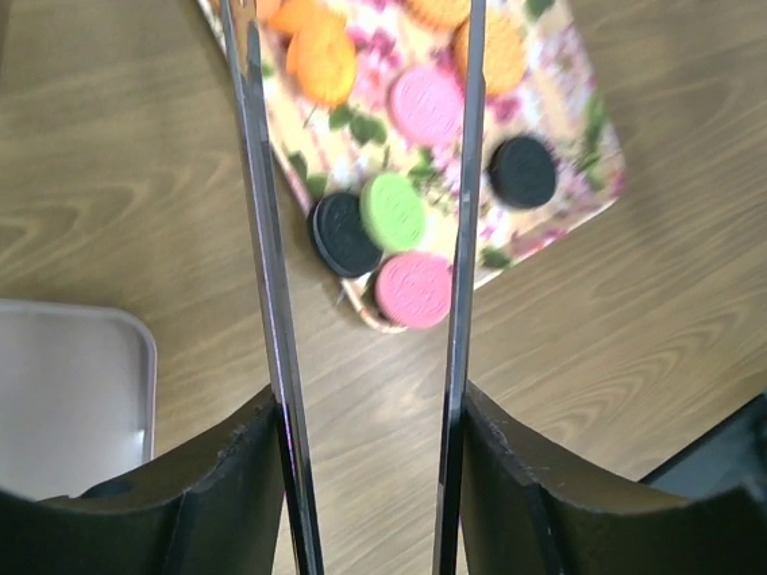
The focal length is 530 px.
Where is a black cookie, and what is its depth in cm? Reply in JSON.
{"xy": [523, 169], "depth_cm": 32.3}
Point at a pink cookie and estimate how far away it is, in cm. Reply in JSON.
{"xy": [427, 101], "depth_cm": 30.2}
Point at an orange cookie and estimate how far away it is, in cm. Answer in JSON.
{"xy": [504, 64], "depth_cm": 31.6}
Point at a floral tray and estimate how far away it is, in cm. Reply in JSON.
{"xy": [334, 149], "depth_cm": 29.0}
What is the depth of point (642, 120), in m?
0.384
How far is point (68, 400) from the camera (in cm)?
24.4
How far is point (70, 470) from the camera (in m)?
0.246
